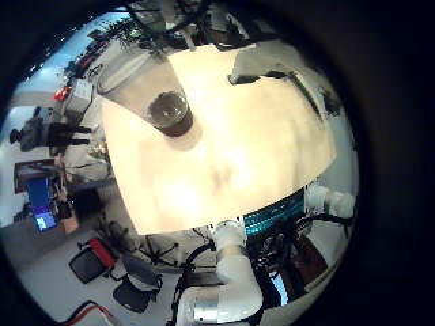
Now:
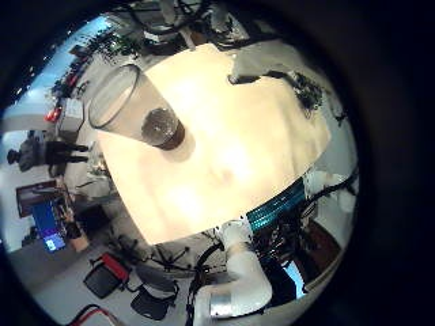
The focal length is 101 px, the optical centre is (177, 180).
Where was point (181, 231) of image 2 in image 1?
[174, 224]
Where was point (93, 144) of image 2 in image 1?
[97, 127]
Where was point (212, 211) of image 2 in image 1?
[209, 208]
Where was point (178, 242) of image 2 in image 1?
[168, 236]
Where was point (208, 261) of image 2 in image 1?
[195, 260]
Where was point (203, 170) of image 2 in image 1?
[206, 164]
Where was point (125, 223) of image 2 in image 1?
[118, 210]
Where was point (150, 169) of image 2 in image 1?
[151, 155]
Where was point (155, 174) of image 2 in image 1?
[155, 161]
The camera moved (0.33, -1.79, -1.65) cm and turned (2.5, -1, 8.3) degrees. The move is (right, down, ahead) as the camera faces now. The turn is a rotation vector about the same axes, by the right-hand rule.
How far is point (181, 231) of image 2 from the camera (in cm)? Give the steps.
Same point in image 1: (174, 224)
Lens distortion: small
Corrected for the turn = (174, 224) rotated by (-2.5, 1, -8.3) degrees = (183, 229)
Disparity in x = 183 - 181 = 2 px, too small to triangulate
Depth ≈ 38.5 cm
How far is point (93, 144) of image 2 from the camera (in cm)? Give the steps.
Same point in image 1: (97, 127)
Lens distortion: too large to triangulate
Depth ≈ 145.5 cm
